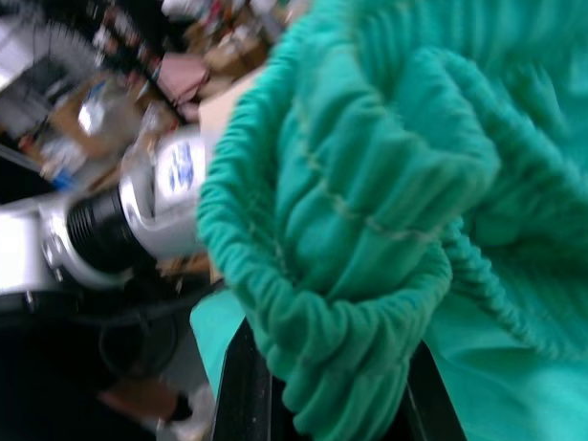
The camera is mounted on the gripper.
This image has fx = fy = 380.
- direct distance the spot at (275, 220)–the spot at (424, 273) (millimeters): 26
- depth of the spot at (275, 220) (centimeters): 6.1
